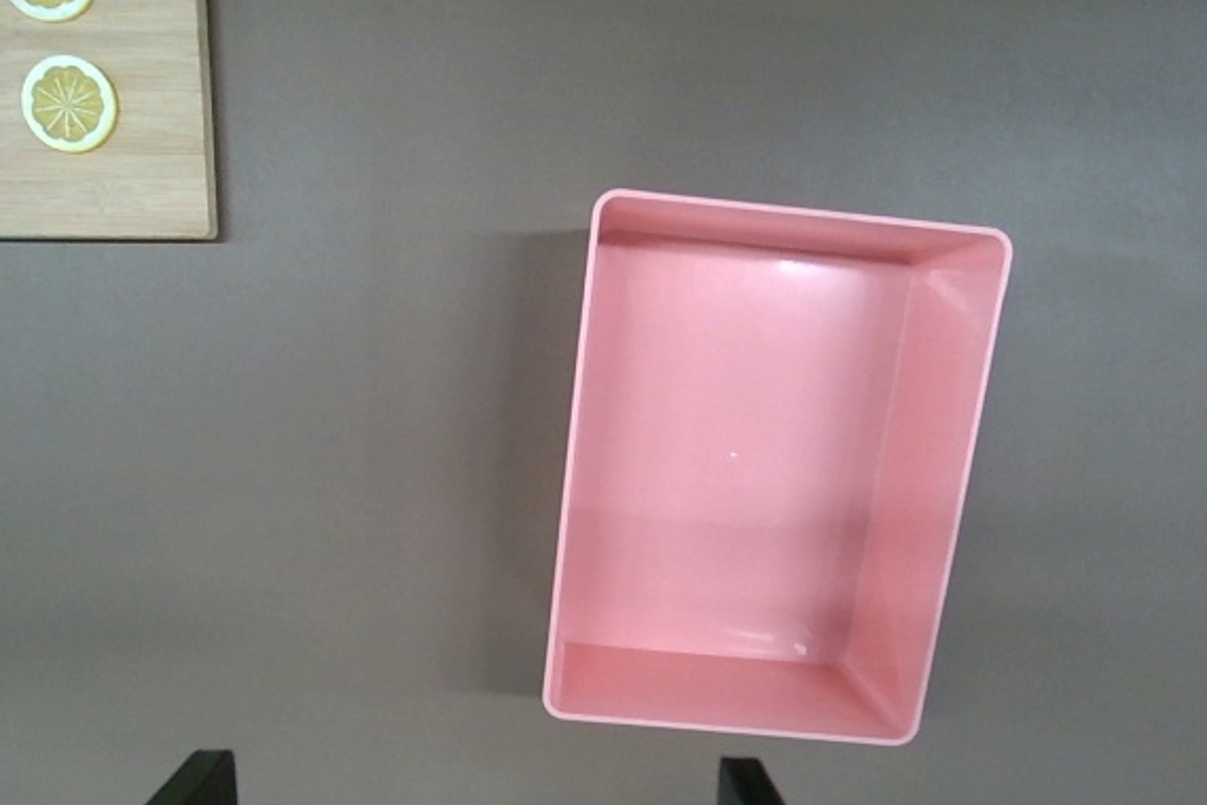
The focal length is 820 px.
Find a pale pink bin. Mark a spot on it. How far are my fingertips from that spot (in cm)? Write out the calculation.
Where the fingertips would meet: at (485, 772), depth ~ 16.4 cm
Pale pink bin: at (784, 363), depth ~ 57.1 cm
Forward = object depth - fingertip depth = 57.1 - 16.4 = 40.7 cm
Right of the fingertips ~ 18.2 cm
Down from the fingertips ~ -13.7 cm
Straight-line distance = sqrt(forward**2 + right**2 + down**2) = sqrt(40.7**2 + 18.2**2 + (-13.7)**2) = 46.6 cm
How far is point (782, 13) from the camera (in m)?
0.530
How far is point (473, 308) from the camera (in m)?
0.566
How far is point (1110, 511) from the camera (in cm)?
59.2
